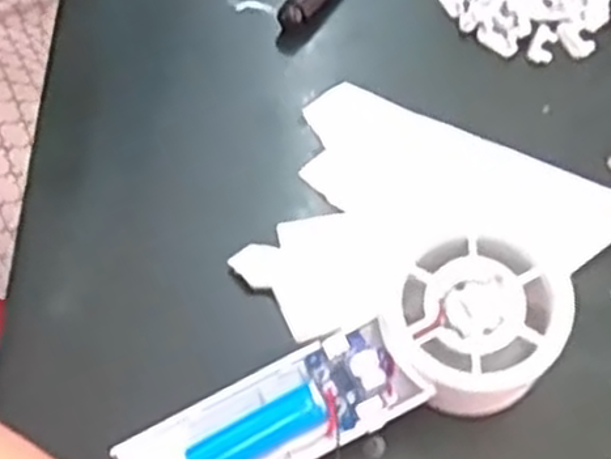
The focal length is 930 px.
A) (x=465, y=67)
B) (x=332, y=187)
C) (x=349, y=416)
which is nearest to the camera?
(x=349, y=416)

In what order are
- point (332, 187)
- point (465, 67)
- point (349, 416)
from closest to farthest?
point (349, 416) → point (332, 187) → point (465, 67)

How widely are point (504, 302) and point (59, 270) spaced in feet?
0.572

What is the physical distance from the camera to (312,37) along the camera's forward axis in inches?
17.04

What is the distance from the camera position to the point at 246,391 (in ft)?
1.056

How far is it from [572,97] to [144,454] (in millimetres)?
238

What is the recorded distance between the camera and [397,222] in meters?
0.378

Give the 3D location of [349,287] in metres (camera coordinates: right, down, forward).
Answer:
(0.017, 0.022, 0.369)

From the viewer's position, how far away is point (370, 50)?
0.427m

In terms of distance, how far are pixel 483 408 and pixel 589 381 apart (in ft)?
0.135

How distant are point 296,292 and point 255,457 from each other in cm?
7.3

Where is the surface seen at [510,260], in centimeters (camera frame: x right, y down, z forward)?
(6.6, 1.0, 31.2)

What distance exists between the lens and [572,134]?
40.6 centimetres

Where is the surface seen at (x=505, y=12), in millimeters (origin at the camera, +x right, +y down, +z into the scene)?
(89, -97, 426)

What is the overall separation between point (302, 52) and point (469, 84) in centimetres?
7.6

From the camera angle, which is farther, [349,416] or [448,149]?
[448,149]

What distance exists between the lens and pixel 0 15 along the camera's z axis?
65.3 centimetres

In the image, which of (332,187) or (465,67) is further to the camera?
(465,67)

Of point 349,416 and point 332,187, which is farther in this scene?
point 332,187

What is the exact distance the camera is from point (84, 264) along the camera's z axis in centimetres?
37.3

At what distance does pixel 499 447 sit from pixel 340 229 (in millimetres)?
101

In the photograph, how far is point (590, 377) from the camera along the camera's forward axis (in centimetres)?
35.1

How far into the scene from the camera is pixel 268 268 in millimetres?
364
